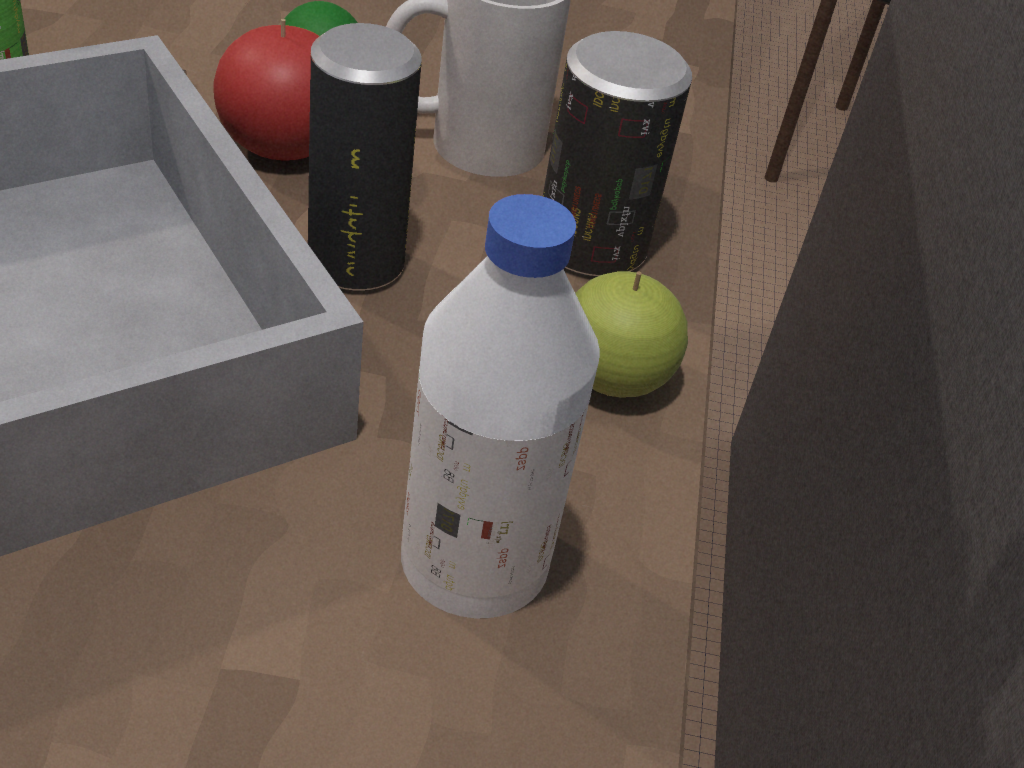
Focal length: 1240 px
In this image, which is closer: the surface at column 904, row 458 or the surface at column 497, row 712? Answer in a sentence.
The surface at column 497, row 712 sits closer.
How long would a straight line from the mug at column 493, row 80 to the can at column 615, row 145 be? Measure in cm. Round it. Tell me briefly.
Close to 11 cm.
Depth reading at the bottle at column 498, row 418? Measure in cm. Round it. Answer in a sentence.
The bottle at column 498, row 418 sits about 44 cm away.
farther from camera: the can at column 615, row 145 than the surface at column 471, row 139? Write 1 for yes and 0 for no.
0
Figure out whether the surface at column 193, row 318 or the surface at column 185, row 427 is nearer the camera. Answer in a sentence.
The surface at column 185, row 427 is nearer the lens.
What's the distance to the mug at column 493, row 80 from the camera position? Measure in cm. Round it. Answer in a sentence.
It's about 72 cm away.
